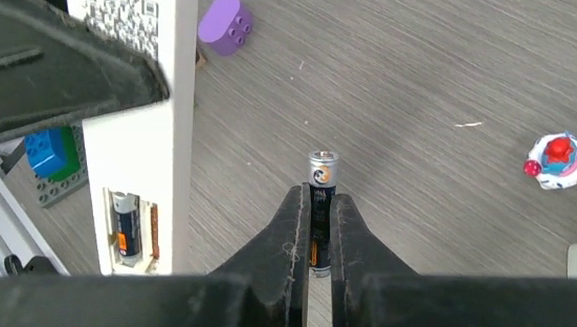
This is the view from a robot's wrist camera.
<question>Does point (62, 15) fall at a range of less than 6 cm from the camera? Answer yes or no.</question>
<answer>No</answer>
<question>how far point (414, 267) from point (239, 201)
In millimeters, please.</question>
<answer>185</answer>
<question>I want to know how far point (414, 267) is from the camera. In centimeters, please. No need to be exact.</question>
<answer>38</answer>
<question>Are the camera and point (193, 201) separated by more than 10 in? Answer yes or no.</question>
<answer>Yes</answer>
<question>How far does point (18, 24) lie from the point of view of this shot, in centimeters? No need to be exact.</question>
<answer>14</answer>
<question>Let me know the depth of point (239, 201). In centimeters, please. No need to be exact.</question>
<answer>47</answer>
